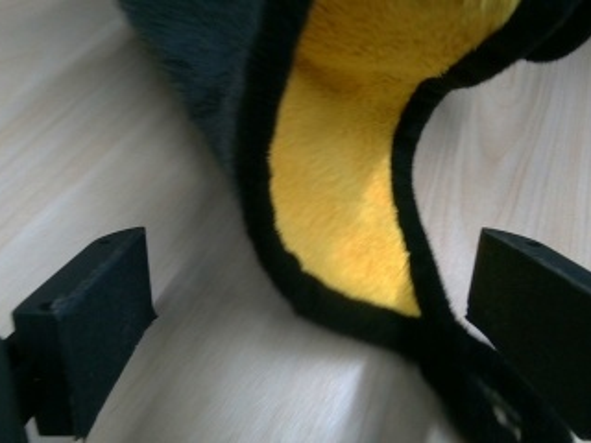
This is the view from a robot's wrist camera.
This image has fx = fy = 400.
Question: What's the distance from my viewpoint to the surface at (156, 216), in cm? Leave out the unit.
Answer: 11.8

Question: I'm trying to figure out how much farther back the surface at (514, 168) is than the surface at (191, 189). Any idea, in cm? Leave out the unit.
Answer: 3.4

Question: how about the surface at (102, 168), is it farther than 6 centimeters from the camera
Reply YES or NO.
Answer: YES

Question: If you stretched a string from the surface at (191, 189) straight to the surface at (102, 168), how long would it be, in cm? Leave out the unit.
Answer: 2.8

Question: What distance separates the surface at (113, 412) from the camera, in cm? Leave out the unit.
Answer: 9.0

